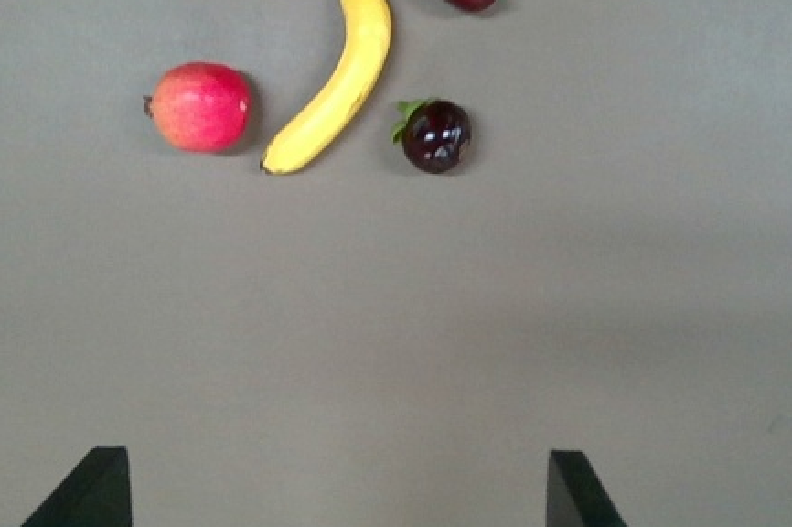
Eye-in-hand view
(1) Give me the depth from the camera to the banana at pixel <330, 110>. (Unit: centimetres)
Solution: 59.0 cm, roughly.
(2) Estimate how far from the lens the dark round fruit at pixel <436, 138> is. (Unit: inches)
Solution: It's roughly 22.6 in from the lens.
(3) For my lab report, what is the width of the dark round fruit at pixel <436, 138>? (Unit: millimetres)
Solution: Just about 52 mm.
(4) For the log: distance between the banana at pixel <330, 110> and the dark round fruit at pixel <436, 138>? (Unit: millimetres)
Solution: Around 92 mm.
